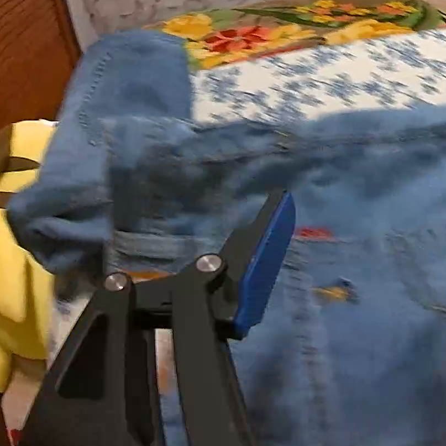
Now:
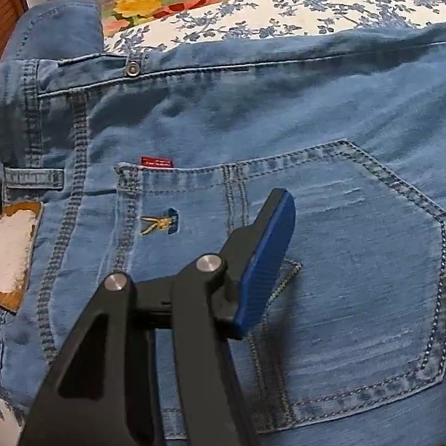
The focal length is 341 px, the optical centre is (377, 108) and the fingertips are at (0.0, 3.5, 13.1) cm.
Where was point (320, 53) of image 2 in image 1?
out of view
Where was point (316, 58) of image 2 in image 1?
[445, 128]
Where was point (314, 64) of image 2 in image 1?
[443, 134]
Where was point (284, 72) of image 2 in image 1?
[420, 144]
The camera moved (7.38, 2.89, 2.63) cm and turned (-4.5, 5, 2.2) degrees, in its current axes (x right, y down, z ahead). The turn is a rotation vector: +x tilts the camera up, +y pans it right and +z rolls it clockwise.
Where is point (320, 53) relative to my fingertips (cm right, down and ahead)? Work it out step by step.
In image 1: out of view, so can't triangulate
Depth ~ 23.0 cm
Right of the camera = (x - centre x) * depth / focal length = (320 - 377) * 23.0 / 341 = -3.8 cm
Down from the camera = (y - centre y) * depth / focal length = (53 - 108) * 23.0 / 341 = -3.7 cm
From the fingertips = (right, down, depth) - fingertips = (-3.8, -3.7, 23.0) - (0.0, 3.5, 13.1) = (-3.8, -7.2, 9.9) cm
Would the fingertips close on that exact spot? no
